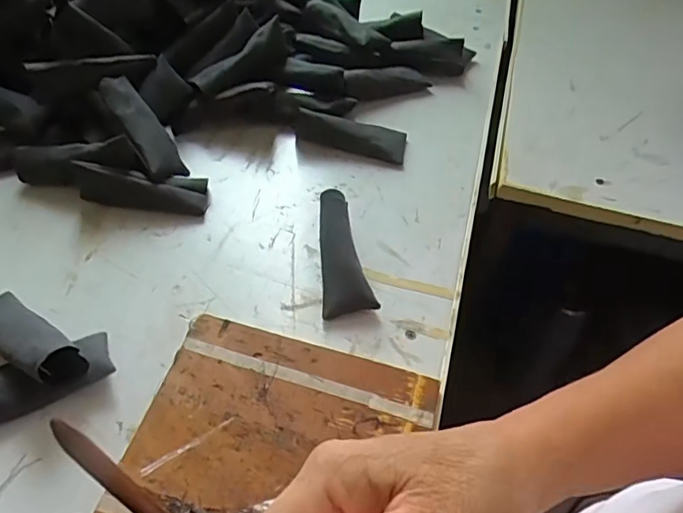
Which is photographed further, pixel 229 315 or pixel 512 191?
pixel 512 191

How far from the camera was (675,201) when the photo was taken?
19.72 inches

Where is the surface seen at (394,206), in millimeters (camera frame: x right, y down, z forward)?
(47, -44, 484)

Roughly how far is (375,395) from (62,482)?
0.652 ft

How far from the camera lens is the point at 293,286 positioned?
42.9cm

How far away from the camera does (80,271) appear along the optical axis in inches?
16.78

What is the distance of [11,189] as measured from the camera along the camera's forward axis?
471 mm

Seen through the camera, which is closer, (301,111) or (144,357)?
(144,357)

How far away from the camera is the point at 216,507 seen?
0.317m

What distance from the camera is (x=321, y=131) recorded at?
51.4 cm

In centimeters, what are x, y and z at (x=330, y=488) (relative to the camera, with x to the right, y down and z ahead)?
(-0.4, 8.0, 18.8)

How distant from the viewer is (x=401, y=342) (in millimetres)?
404

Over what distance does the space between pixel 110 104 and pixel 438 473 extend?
1.378ft

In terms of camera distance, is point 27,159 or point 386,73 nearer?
point 27,159

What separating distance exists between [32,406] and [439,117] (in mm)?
436

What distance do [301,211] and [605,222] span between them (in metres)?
0.280

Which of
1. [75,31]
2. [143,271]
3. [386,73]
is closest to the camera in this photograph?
[143,271]

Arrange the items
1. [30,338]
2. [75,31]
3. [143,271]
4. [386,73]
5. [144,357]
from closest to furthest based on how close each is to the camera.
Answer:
[30,338], [144,357], [143,271], [75,31], [386,73]

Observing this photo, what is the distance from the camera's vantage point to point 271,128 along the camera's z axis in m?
0.541

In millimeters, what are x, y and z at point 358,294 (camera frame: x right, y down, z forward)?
(13, 29, 414)

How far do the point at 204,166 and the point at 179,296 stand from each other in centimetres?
14.0

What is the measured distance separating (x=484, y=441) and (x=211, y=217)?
0.328m

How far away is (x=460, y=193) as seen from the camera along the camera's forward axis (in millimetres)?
501
